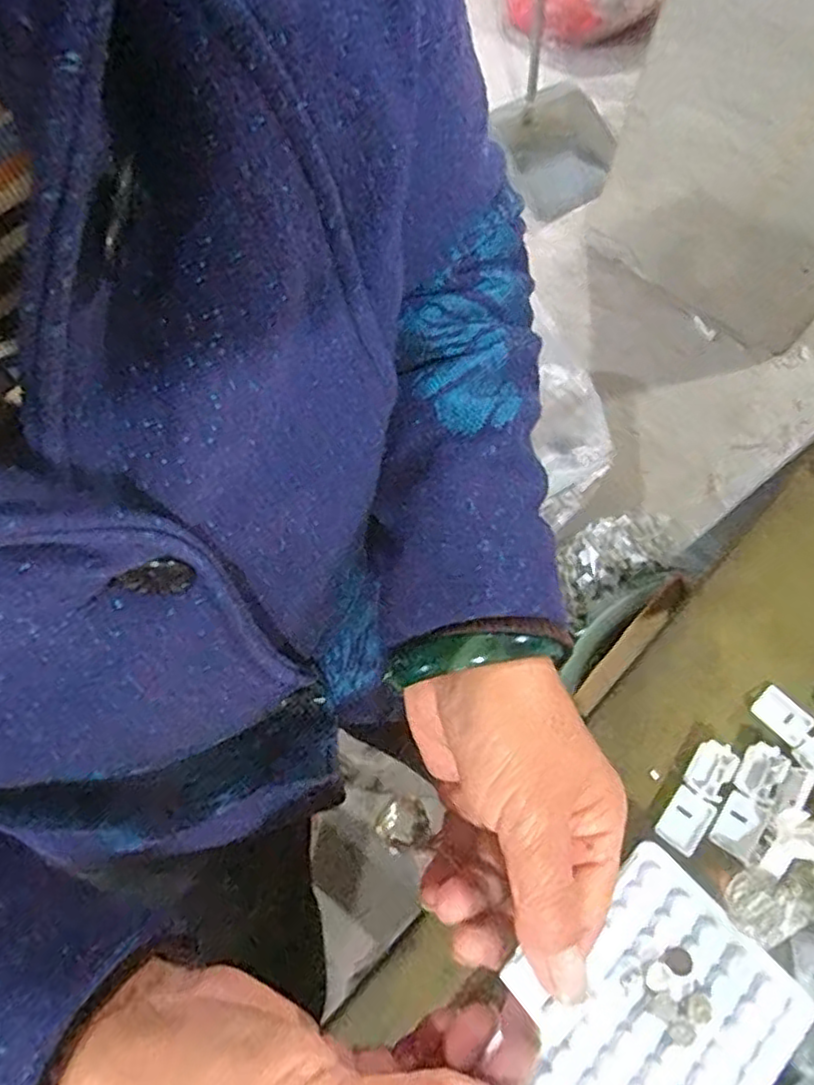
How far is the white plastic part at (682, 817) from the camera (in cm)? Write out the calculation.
Edges: (701, 794), (669, 847)
Real size ≈ 3.0 cm
Size in pixels = √((701 − 669)² + (847 − 794)²) = 62 px
Focal length ≈ 670 px
Distance = focal length × real size ÷ size in pixels = 670 × 3.0 ÷ 62 = 32.4 cm
